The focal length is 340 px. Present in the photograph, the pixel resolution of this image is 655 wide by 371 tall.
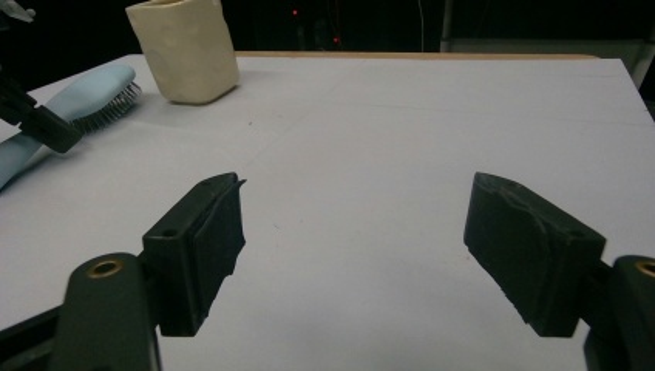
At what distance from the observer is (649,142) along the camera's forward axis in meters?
0.23

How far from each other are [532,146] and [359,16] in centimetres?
171.1

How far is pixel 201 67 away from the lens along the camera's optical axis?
36.9 centimetres

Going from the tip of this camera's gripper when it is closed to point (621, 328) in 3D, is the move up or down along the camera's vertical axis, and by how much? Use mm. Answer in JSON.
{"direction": "down", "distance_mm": 18}

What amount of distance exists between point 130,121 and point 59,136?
0.09 meters

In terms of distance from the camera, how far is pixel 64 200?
262 mm

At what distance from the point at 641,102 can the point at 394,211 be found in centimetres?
24.7

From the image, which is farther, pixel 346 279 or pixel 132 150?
pixel 132 150

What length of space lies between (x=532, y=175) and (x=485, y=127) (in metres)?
0.07

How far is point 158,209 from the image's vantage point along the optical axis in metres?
0.24

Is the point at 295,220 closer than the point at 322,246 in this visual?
No

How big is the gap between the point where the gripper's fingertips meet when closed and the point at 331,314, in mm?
69

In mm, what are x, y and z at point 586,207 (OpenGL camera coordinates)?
(149, -13, -191)

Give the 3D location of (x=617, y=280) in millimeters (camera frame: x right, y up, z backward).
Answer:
(53, -17, -61)

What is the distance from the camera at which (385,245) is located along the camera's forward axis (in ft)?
0.61

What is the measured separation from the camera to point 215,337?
15.2 cm

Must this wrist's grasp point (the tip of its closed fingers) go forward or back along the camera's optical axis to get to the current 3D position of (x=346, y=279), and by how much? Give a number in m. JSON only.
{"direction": "forward", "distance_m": 0.058}

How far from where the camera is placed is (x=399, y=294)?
160mm

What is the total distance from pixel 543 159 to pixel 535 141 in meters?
0.03

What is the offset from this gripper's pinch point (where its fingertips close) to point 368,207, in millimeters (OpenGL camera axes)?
(17, -8, -100)

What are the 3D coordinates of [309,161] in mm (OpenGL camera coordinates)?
(-13, 19, -265)

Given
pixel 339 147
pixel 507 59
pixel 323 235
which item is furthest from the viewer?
pixel 507 59

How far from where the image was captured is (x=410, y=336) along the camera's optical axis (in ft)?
0.47

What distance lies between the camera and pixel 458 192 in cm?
21.4

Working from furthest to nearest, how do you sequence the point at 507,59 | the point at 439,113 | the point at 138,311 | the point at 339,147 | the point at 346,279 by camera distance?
1. the point at 507,59
2. the point at 439,113
3. the point at 339,147
4. the point at 346,279
5. the point at 138,311

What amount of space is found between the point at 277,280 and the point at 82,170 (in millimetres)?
238

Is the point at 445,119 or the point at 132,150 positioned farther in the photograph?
the point at 132,150
